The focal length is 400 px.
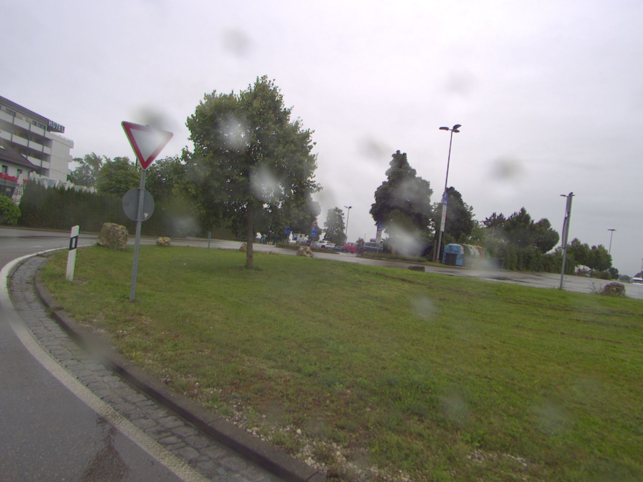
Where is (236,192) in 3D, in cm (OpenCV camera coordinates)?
(-250, -138, 1179)

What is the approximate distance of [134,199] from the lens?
1465 inches

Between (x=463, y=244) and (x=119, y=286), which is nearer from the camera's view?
(x=119, y=286)

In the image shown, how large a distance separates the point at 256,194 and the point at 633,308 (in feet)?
32.2

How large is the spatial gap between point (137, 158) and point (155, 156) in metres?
0.32

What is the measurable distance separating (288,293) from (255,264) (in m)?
3.61

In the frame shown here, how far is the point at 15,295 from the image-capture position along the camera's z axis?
6575 mm

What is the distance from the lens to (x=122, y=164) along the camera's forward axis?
37577 millimetres

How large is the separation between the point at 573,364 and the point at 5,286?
9.37 m

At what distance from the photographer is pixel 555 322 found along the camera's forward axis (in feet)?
26.5

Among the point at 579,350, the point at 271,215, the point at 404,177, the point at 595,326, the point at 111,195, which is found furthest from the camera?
the point at 111,195

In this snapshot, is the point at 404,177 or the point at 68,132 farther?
the point at 404,177

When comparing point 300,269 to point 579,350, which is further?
point 300,269

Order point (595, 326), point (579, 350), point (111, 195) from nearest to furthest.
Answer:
point (579, 350) < point (595, 326) < point (111, 195)

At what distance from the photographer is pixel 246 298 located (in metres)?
8.38

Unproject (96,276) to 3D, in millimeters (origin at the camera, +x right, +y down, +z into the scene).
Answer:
(-5037, 781, 9053)

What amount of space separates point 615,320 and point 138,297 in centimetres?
988

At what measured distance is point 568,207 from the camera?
11.1 m

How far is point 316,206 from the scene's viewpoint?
40968 millimetres

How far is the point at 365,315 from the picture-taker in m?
7.65

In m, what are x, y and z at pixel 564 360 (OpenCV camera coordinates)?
(3.64, 1.73, 5.79)

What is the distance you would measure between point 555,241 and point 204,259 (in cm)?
4504

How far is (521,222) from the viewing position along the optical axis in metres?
41.8
